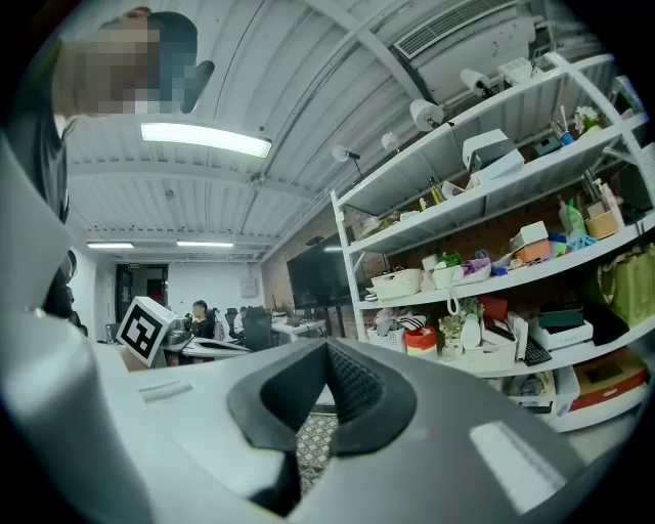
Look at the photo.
quick q: the point at column 287, row 305 under 20 feet from the cam? Write 1 for yes and 0 for no. 1
The point at column 294, row 205 vs the point at column 299, row 180: is the first one nearer the camera? Write 1 for yes and 0 for no. 0
Does the point at column 204, row 201 appear deeper in the image than the point at column 277, row 263? Write 1 for yes and 0 for no. 0
Tell me the distance from the camera to the point at column 314, row 205. (Unit: feet) No need to be exact. 8
The point at column 321, row 192 — depth (feet)? No need to be exact. 7
If you stretched a string from the point at column 294, row 205 straight to the point at column 277, row 263, how long would it be (feet)? No need to be exact. 5
Taking depth into account, what's the distance between the point at column 204, row 201 and the point at column 314, row 205 (feet)? No need to be exact. 6
